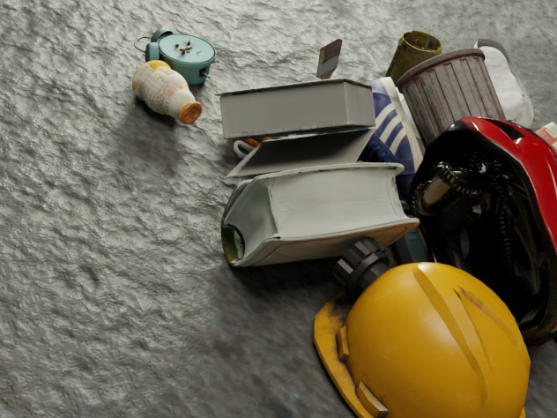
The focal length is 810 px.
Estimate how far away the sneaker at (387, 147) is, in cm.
113.0
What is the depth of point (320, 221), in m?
0.895
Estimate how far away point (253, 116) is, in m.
1.136
